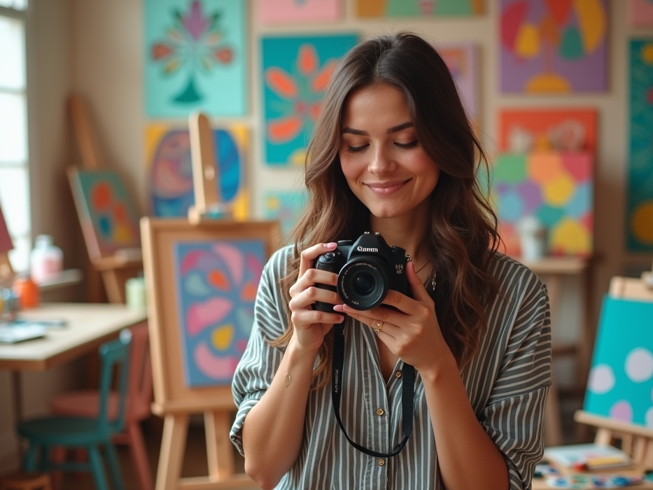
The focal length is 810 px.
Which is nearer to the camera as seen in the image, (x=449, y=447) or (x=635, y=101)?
(x=449, y=447)

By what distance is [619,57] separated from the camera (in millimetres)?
4057

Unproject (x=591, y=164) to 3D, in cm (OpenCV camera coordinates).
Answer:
(128, -39, 390)

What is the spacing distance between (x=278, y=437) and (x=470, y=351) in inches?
13.8

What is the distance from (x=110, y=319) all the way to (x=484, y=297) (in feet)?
7.88

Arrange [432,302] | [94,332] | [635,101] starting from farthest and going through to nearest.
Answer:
1. [635,101]
2. [94,332]
3. [432,302]

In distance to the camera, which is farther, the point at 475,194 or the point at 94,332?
the point at 94,332

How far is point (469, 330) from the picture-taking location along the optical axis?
1.34 metres

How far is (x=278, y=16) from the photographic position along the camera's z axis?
4.21 metres

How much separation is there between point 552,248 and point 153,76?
2250mm

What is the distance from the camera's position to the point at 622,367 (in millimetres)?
2523

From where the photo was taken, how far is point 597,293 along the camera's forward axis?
418cm

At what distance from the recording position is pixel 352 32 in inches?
165

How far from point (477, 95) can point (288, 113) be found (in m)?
0.98

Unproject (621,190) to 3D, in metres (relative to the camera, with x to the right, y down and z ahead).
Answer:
(1.50, -0.27, 4.09)

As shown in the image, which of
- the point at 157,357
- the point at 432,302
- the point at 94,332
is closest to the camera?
the point at 432,302

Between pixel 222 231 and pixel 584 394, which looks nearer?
pixel 222 231

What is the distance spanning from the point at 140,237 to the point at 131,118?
651mm

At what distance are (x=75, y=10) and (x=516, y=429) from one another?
12.5 ft

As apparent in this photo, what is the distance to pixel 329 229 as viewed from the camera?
4.75 ft

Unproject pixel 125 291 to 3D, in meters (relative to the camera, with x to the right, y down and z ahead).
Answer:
(-1.03, 0.24, 4.18)

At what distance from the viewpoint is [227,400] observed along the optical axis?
2.65m

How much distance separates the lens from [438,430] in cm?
128
